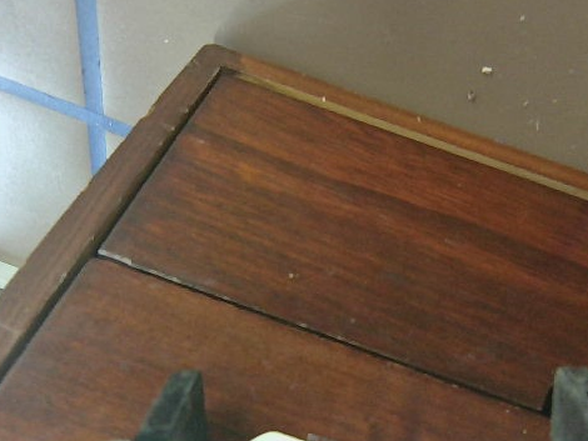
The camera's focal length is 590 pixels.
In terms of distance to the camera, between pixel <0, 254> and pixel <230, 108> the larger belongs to pixel <0, 254>.
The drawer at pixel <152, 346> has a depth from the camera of 16.1 cm.
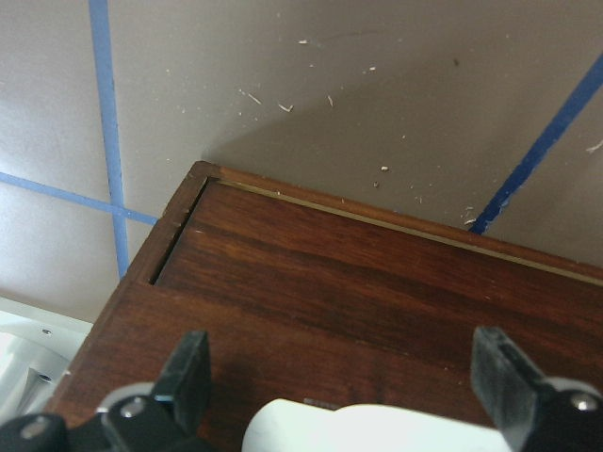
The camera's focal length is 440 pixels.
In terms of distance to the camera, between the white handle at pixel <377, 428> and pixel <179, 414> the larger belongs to the white handle at pixel <377, 428>.
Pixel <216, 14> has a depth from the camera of 21.1 cm.
